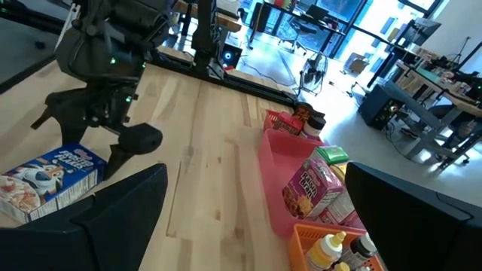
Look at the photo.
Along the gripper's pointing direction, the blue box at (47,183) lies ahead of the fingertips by 18.7 centimeters.
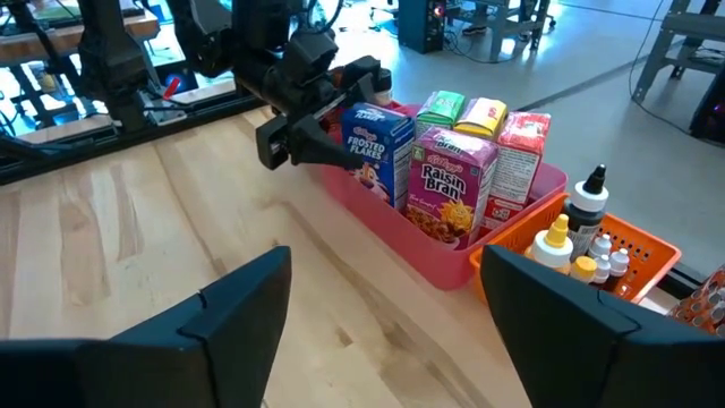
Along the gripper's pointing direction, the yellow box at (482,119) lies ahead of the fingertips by 28.5 centimeters.
